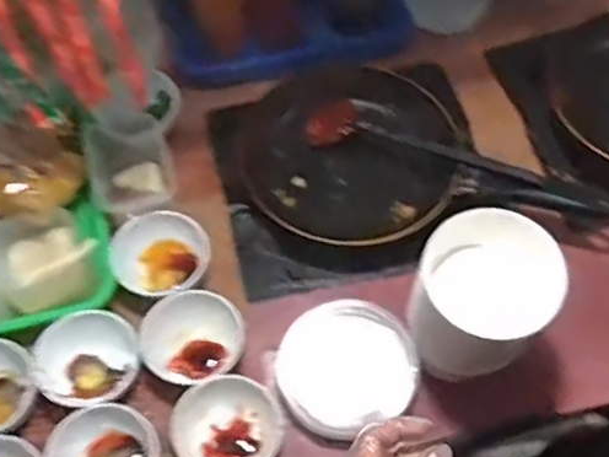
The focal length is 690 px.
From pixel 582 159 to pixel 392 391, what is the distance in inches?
15.71

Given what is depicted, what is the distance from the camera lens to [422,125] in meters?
0.789

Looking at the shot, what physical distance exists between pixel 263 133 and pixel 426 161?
0.191 metres

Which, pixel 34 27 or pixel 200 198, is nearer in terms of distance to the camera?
pixel 34 27

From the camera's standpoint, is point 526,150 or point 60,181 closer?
point 60,181

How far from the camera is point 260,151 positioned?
812 millimetres

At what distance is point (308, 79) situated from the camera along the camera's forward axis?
825 mm

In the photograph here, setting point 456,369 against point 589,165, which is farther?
point 589,165

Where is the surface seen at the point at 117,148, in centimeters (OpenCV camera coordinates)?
(-21.2, -8.9, 81.0)

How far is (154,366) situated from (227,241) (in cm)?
17.2

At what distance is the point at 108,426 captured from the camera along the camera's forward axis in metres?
0.644

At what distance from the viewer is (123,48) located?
54.1cm

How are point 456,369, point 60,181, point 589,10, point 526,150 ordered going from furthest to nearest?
point 589,10, point 526,150, point 60,181, point 456,369

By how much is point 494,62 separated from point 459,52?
4.6 cm

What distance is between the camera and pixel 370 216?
2.532 ft

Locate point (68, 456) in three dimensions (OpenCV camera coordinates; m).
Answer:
(-0.218, 0.210, 0.627)

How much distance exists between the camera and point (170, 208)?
734 mm

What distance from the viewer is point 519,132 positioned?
31.75 inches

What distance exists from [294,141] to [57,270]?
0.306 m

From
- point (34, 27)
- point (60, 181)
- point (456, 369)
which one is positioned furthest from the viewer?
point (60, 181)

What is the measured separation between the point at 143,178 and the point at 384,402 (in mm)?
376

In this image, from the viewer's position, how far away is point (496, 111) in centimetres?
82.3

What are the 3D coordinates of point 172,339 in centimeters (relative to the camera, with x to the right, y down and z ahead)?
(-12.7, 10.8, 66.5)
